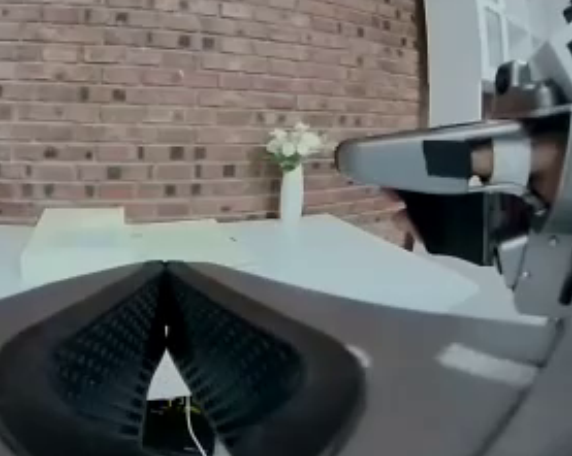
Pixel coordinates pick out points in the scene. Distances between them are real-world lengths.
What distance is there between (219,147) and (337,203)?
22.61 inches

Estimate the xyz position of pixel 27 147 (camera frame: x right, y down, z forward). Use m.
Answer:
(-0.710, -0.181, 0.654)

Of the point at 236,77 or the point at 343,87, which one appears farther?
the point at 343,87

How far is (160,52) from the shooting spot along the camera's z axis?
2.499ft

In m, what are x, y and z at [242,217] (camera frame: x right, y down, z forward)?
(-0.148, -0.033, 1.115)

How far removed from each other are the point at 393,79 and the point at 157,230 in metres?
1.168

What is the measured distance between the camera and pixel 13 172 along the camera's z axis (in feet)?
2.152

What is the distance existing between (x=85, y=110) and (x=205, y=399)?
2.893 feet

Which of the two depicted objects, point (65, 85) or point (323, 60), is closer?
point (65, 85)

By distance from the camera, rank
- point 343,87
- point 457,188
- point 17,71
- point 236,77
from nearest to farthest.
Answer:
point 457,188 → point 17,71 → point 236,77 → point 343,87

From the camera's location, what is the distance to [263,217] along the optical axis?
3.814 ft

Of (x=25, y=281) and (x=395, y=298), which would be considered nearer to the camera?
(x=25, y=281)

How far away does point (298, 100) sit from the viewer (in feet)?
3.551

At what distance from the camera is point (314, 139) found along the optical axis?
1.009 meters

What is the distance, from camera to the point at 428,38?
4.275 feet

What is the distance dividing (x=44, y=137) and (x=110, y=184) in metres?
0.247

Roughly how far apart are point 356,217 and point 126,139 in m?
1.003

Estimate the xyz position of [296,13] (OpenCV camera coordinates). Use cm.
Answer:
(8.6, -74.6, 96.8)

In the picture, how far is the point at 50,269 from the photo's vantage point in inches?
21.03

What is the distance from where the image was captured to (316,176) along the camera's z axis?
123.7 cm

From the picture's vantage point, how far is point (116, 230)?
0.856 m

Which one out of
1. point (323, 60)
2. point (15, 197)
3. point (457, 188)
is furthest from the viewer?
point (323, 60)

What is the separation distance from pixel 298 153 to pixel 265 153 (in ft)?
0.511
